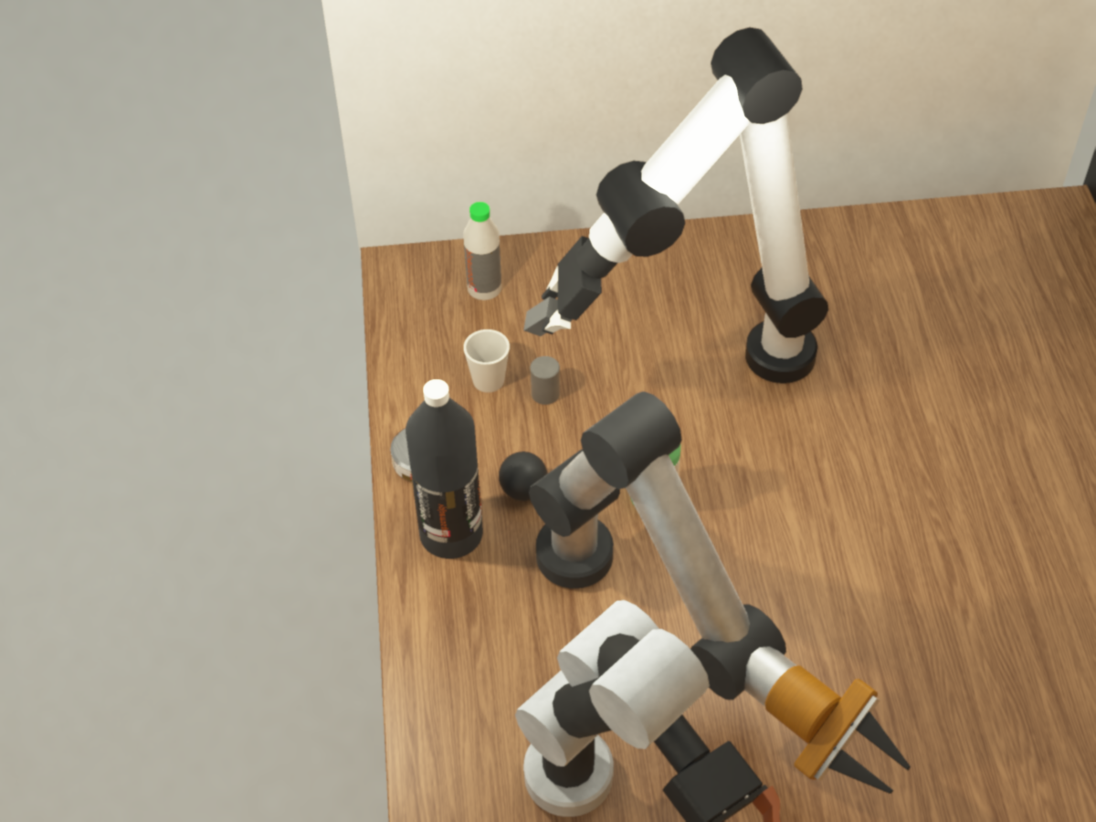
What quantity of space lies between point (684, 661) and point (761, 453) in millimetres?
720

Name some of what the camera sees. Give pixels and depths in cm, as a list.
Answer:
- cup (487,359): 239.1 cm
- block (540,316): 211.0 cm

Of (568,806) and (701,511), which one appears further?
(701,511)

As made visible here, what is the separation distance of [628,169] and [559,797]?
29.92 inches

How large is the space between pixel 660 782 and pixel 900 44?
1215 millimetres

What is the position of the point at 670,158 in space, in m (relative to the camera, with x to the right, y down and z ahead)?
(0.146, -0.301, 1.928)

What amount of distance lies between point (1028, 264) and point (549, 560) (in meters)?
0.940

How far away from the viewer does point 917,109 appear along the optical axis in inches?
102.82

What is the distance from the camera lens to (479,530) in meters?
2.196

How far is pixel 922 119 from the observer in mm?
2630

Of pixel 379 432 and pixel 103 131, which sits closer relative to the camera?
pixel 379 432

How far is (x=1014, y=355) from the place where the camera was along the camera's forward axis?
7.907 feet

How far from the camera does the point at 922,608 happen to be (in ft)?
7.021

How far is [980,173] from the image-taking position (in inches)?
107.91

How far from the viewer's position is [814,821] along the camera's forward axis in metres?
1.956

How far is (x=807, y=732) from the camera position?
1.856 m

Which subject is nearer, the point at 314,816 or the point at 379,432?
the point at 379,432

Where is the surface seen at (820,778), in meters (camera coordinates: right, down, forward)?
(0.314, 0.423, 1.861)
